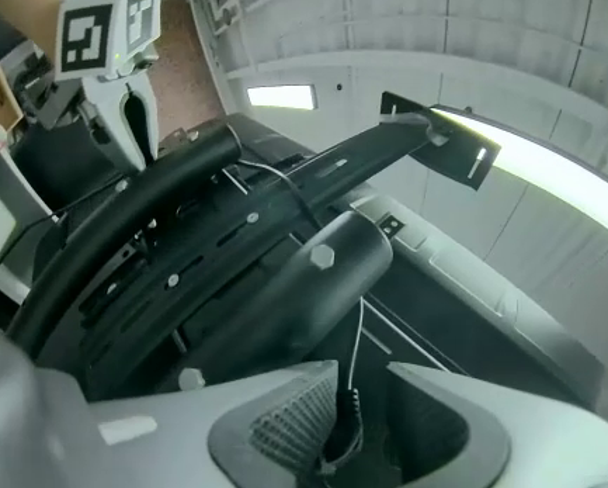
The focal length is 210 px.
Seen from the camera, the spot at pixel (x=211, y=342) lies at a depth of 11.9 cm.
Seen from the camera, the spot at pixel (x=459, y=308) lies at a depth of 20.2 cm.
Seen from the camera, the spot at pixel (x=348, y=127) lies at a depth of 181.7 cm.
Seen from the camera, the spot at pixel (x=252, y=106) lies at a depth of 286.7 cm.
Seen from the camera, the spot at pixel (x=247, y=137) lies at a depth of 51.1 cm.
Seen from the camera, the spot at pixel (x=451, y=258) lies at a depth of 26.0 cm.
